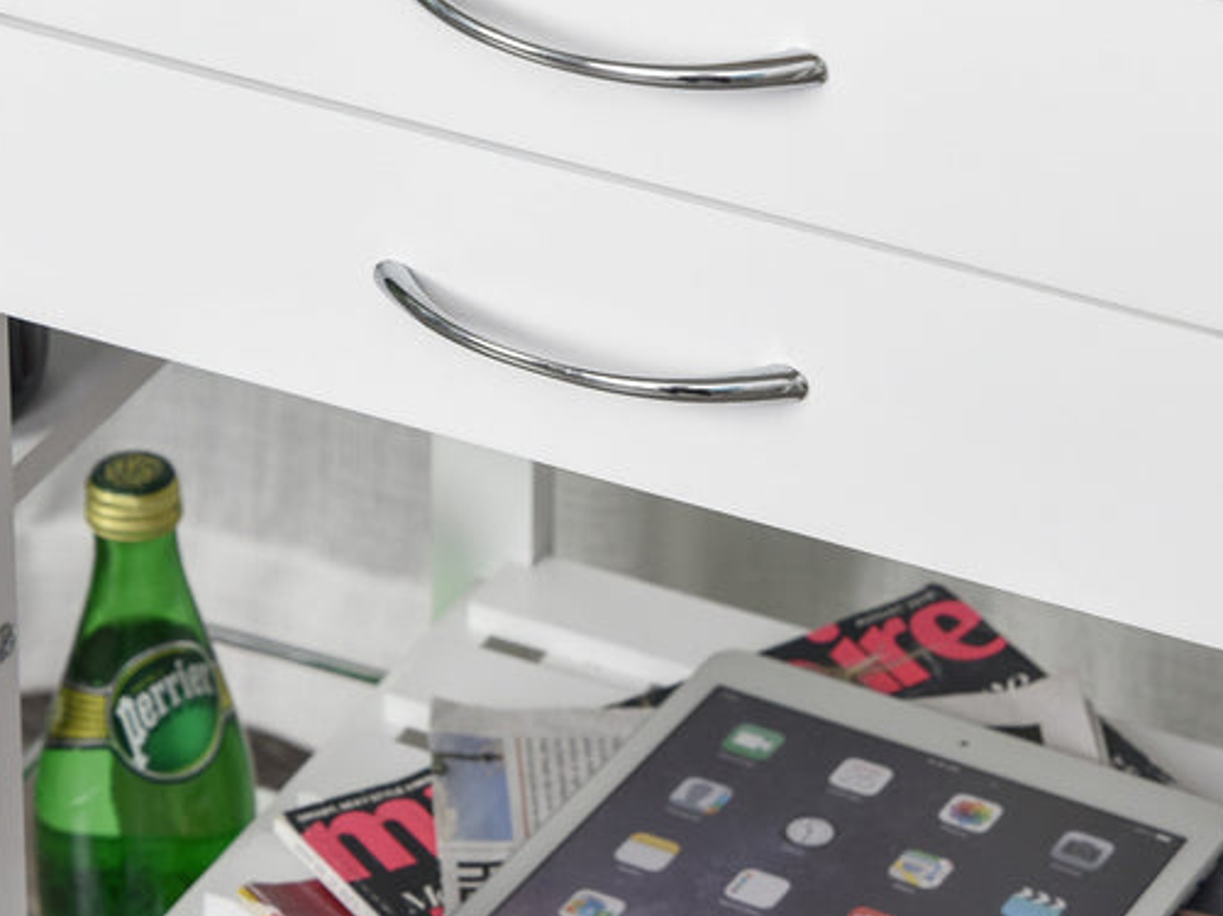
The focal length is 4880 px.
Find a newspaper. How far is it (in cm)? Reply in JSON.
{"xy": [508, 777], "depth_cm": 143.5}
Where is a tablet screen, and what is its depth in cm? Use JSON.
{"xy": [814, 868], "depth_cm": 136.3}
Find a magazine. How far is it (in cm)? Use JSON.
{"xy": [377, 856], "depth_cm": 142.0}
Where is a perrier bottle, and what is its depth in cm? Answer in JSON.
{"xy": [133, 736], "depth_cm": 150.2}
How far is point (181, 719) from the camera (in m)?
1.510
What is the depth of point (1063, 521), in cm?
111.6
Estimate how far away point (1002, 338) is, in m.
1.105
